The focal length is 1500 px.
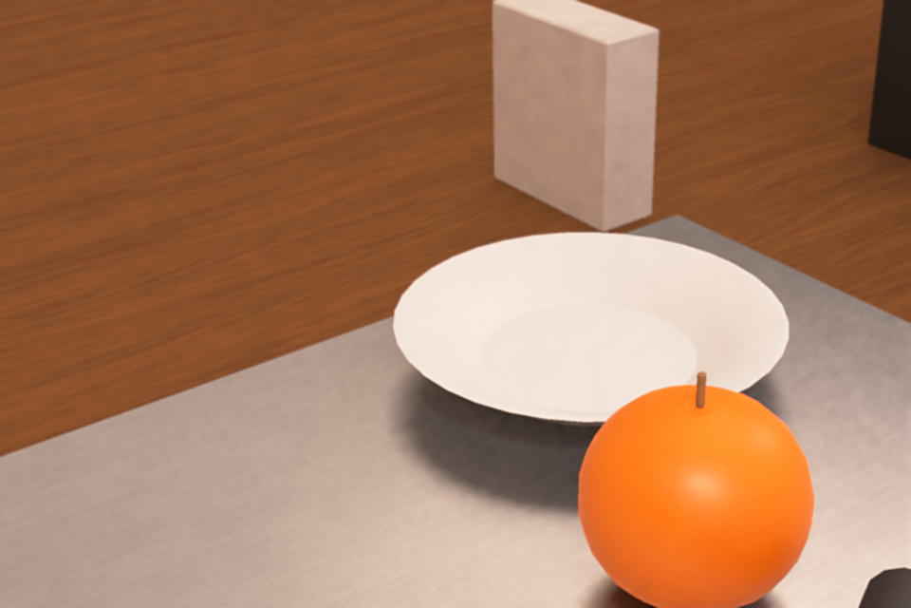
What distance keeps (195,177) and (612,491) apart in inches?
107.89

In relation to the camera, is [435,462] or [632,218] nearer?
[435,462]

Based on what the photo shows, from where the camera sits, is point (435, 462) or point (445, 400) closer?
point (435, 462)

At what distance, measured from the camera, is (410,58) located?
369.0 cm

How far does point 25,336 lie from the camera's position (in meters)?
2.485

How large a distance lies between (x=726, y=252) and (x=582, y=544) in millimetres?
211

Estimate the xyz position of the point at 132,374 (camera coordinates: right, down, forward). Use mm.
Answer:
(-508, 111, 2367)

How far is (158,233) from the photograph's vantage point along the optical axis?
283.0 centimetres

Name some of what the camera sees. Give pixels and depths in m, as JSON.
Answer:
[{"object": "plate", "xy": [586, 324], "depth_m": 0.565}]

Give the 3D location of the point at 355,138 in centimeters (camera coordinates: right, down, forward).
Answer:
(-21.5, -35.6, 323.1)

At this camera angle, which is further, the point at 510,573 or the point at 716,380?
the point at 716,380

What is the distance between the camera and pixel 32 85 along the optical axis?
3.579 meters

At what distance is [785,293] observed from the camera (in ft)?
1.943

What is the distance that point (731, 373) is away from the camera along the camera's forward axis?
1.681 feet

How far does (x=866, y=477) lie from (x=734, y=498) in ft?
0.355

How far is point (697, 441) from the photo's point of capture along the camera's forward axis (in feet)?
1.299

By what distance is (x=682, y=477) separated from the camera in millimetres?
392

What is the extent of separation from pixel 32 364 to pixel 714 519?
2.147 metres
